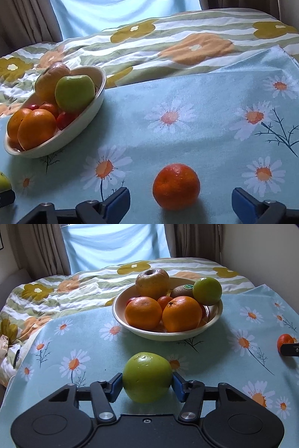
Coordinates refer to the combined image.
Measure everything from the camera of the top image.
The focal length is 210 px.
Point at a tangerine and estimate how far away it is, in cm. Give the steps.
Position in the image: (177, 185)
Edge pixels: (152, 186), (200, 186)
Span in pixels = 200 - 152 = 48 px
True span: about 3.8 cm
Distance from the camera = focal length * true span / span in pixels = 210 * 3.8 / 48 = 16.6 cm
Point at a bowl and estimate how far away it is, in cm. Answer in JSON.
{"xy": [78, 128], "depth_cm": 23.6}
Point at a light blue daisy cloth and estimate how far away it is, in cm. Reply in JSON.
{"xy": [233, 143], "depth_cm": 20.5}
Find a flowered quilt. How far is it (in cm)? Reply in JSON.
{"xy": [177, 39], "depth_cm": 82.8}
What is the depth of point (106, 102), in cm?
29.6
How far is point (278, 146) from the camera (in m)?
0.191
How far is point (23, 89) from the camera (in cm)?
90.3
